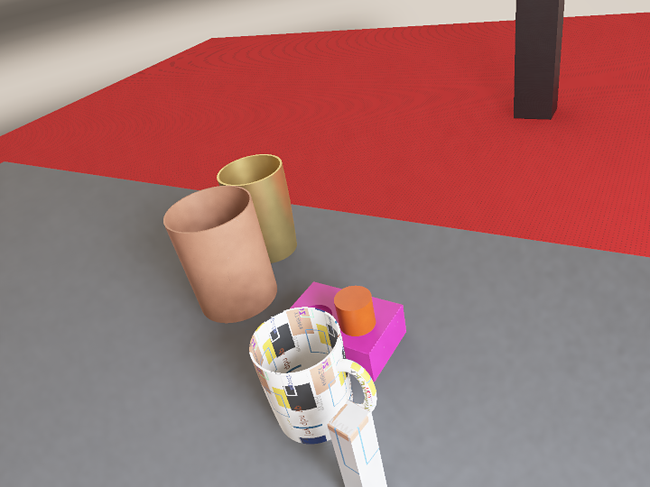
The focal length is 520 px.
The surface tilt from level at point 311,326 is 90 deg.
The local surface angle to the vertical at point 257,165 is 1 deg.
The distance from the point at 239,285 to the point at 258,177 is 7 inches.
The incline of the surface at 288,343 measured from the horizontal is 89 deg.
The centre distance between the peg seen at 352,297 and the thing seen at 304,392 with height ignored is 3 inches.
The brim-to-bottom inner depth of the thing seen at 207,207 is 5 inches.
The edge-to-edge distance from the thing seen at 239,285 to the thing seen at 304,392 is 5 inches.
